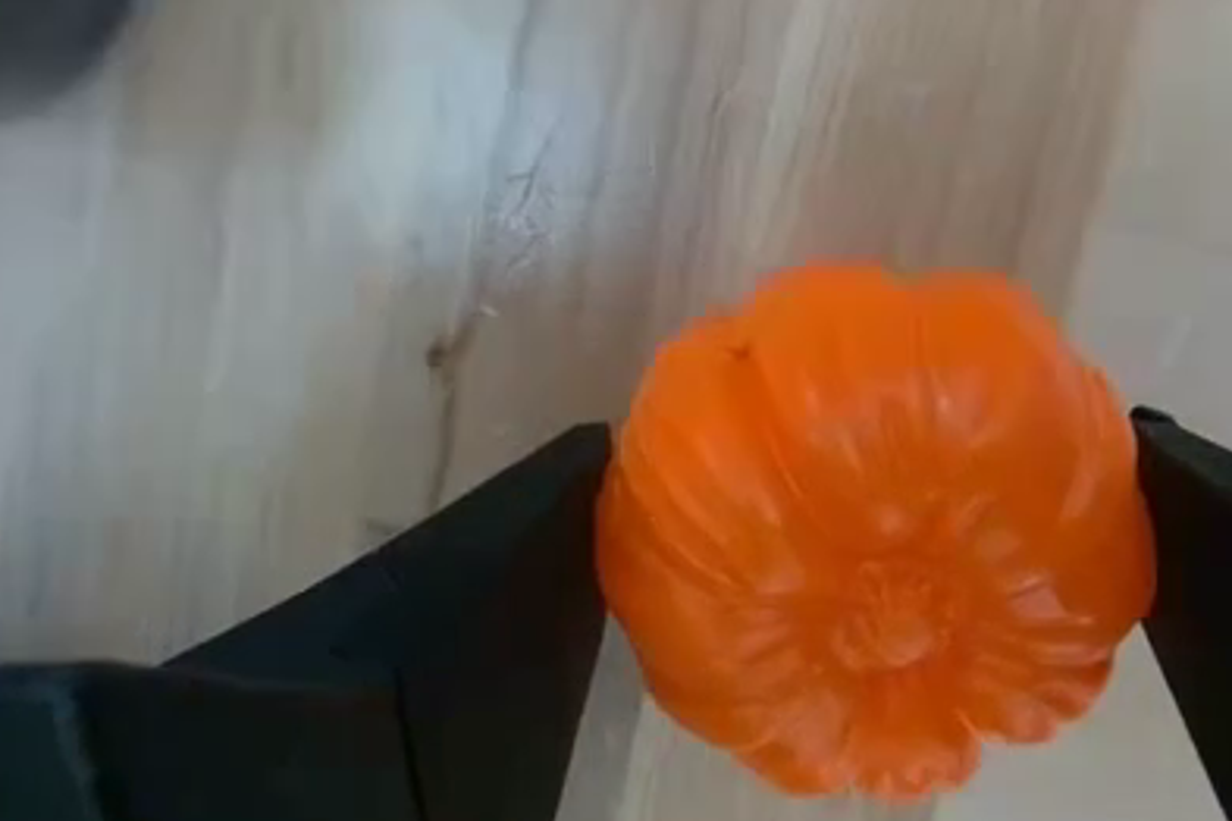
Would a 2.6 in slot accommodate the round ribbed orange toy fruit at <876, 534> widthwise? yes
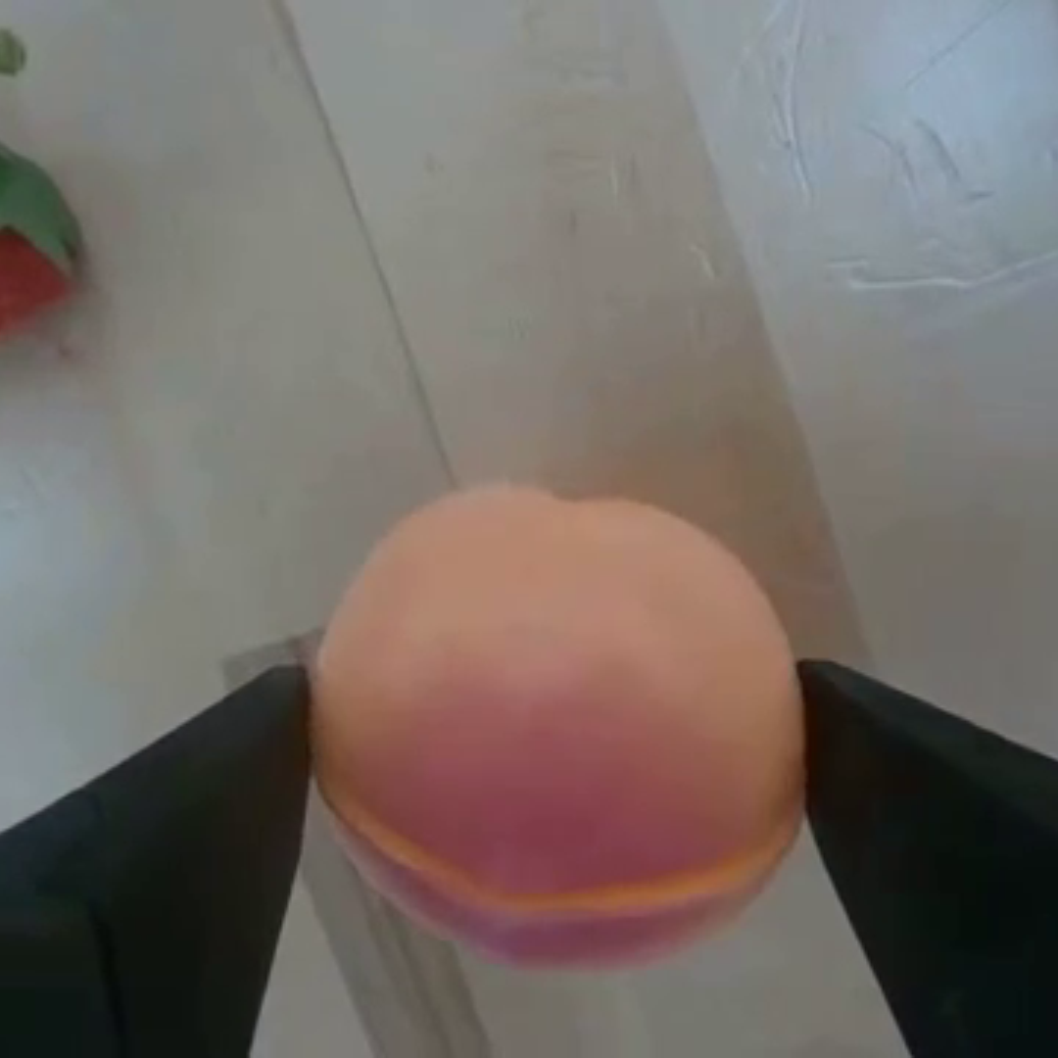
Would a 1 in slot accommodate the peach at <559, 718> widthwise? no
